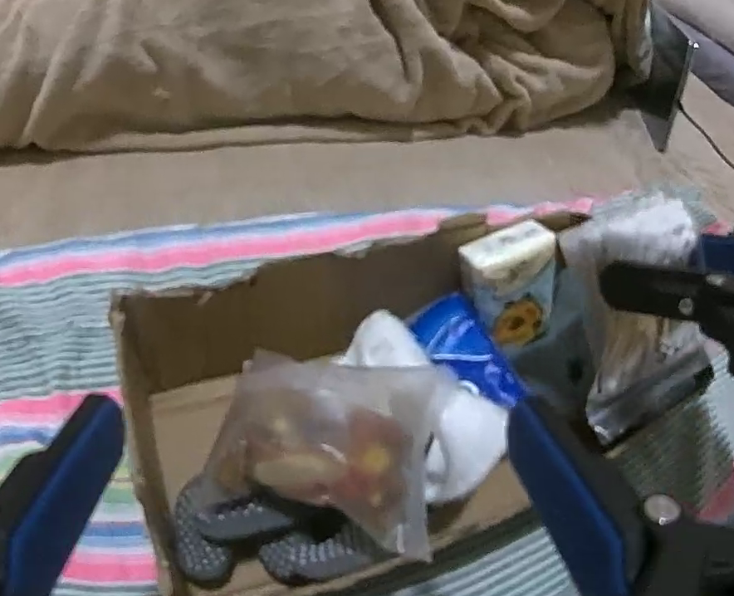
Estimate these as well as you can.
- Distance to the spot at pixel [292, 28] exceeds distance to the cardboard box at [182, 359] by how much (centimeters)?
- Approximately 15.5 centimetres.
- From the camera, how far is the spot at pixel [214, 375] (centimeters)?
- Close to 23.2 centimetres.
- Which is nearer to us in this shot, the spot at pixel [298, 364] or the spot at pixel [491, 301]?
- The spot at pixel [298, 364], by the look of it.
